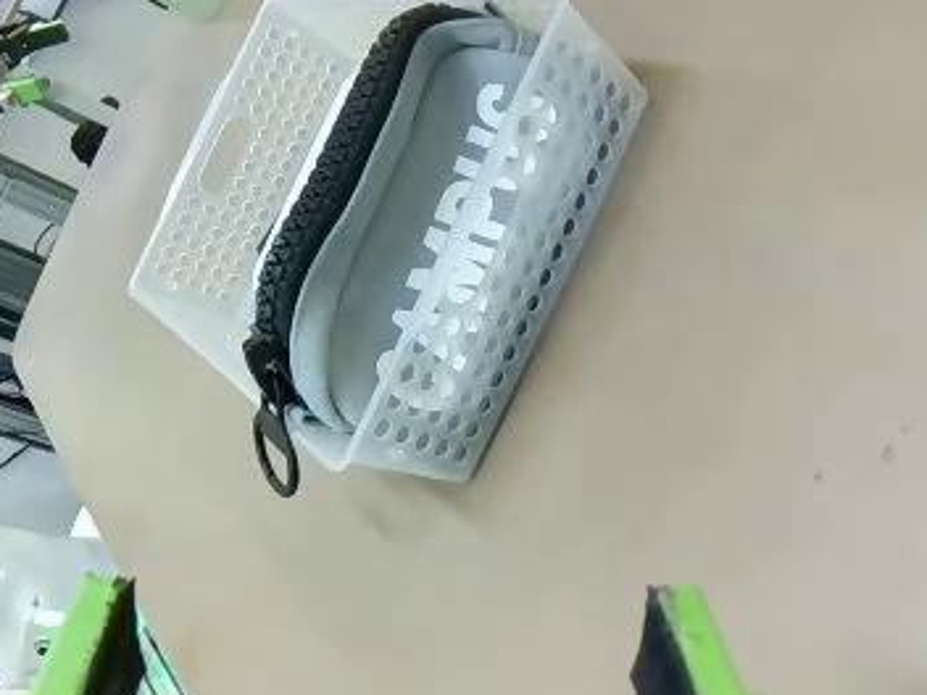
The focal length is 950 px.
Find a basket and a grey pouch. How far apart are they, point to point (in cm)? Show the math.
Basket: at (543, 151), depth ≈ 37.3 cm
Grey pouch: at (343, 251), depth ≈ 39.2 cm
Offset in the image plane ≈ 8.9 cm
Depth offset = 39.2 − 37.3 = 1.9 cm
Total distance = √(offset in the image plane² + depth offset²) = √(8.9² + 1.9²) = 9.1 cm
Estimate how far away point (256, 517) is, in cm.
52.9
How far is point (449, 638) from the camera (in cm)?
38.4
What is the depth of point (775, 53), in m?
0.350
